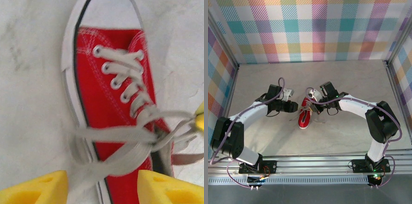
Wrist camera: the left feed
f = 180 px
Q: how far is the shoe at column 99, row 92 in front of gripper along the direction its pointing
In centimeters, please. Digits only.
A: 8
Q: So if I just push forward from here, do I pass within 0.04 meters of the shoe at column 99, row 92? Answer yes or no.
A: Yes.
